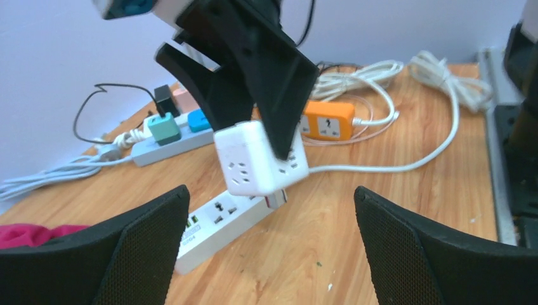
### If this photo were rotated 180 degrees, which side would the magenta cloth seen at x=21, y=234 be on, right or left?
right

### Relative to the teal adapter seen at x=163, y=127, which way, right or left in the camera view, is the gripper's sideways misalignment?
right

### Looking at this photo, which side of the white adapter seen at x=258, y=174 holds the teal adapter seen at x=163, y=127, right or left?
left

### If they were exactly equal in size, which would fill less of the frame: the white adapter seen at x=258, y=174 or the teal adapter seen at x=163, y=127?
the teal adapter

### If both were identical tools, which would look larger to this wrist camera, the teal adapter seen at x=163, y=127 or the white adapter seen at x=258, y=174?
the white adapter

